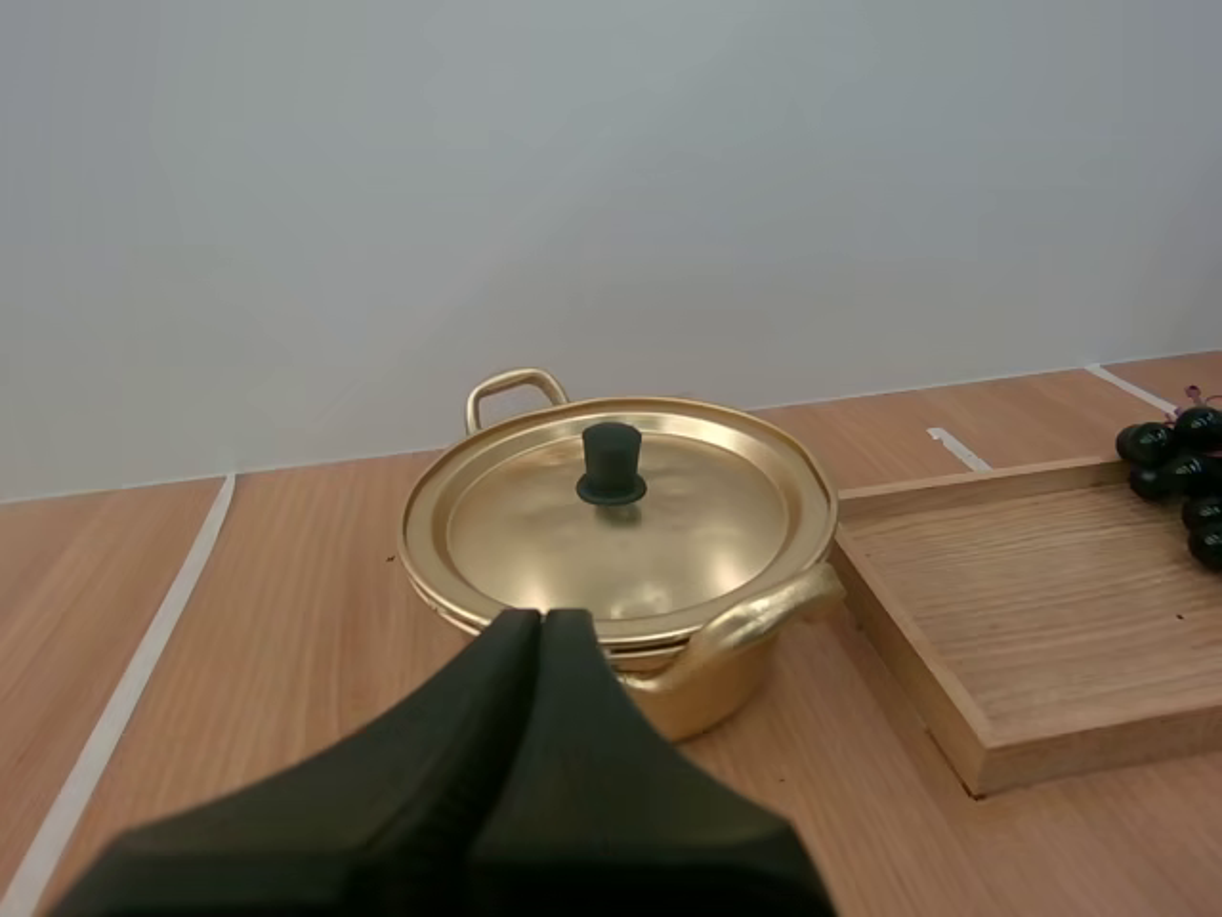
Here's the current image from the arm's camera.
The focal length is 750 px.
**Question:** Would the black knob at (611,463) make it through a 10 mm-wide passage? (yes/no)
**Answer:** no

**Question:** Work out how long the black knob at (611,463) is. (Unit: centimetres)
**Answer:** 3.3

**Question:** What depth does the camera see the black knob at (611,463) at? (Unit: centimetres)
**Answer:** 27.9

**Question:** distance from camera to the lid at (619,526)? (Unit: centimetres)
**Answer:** 27.4

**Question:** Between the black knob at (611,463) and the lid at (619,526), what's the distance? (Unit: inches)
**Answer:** 0.9

